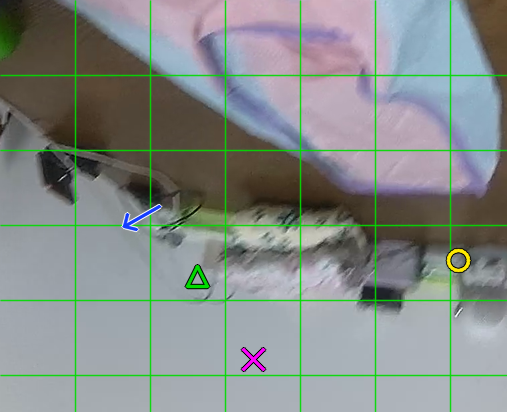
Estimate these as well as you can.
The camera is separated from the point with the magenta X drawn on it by 0.808m.
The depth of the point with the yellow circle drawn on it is 0.672m.
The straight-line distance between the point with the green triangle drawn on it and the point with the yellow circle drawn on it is 0.457m.
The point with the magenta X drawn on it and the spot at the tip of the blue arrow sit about 0.388m from each other.
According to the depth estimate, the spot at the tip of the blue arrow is 1.003m from the camera.
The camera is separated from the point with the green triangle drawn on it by 0.901m.
